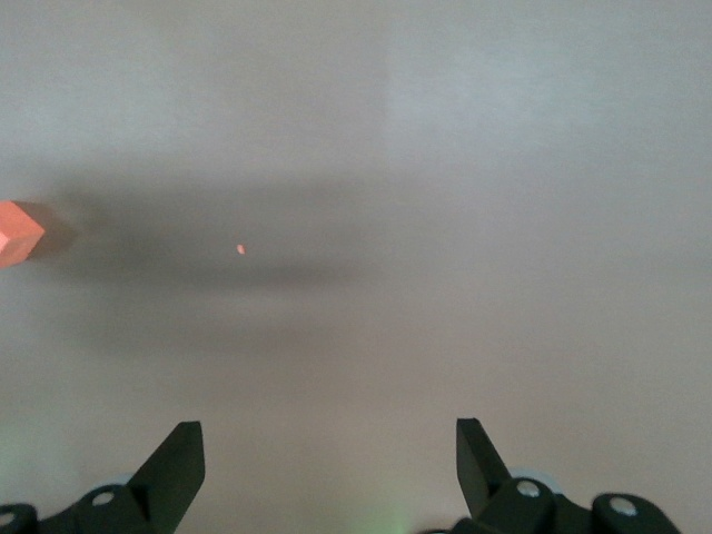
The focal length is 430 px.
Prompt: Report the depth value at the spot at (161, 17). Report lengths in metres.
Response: Around 0.498 metres

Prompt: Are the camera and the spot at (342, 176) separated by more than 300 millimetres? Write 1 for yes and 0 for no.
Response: 1

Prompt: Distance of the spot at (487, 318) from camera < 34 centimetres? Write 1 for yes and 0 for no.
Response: 0

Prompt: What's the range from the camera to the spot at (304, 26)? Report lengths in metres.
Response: Around 0.485 metres

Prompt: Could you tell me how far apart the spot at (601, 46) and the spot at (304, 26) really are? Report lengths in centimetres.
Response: Around 32.6 centimetres

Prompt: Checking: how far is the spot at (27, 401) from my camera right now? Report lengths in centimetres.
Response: Around 68.9 centimetres

